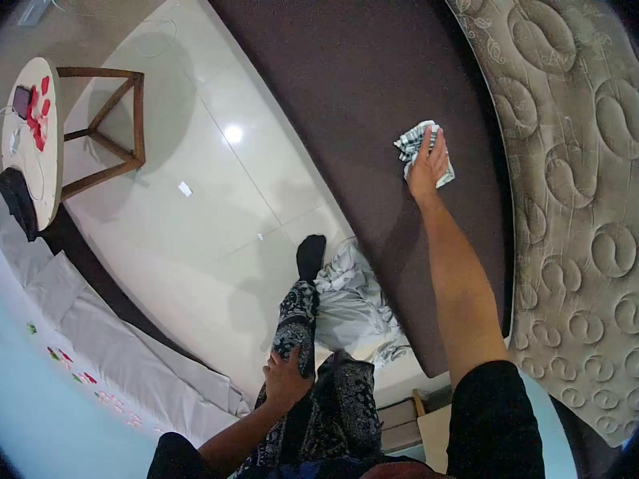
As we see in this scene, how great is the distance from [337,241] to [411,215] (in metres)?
0.407

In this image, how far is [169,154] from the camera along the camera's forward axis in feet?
2.459

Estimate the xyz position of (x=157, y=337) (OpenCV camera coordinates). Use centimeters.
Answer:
(-92.9, 56.9, 110.3)

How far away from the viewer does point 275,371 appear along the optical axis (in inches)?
19.48

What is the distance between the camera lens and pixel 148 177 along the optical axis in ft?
2.532

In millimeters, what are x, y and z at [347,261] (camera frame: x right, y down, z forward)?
(100, 80, 880)

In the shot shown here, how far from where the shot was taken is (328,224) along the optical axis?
900 millimetres

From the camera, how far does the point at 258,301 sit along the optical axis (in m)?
1.074

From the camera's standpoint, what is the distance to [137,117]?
0.649m

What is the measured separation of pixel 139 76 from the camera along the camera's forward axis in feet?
1.881

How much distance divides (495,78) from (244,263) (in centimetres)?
103.8

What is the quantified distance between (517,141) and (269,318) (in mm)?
1189

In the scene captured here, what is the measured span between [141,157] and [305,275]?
821 mm

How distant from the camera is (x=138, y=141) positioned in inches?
27.15

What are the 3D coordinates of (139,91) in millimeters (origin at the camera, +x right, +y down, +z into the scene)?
(-675, -558, 605)

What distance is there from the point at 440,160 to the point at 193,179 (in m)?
0.804

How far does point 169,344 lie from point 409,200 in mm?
1453

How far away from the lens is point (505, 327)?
82.7cm
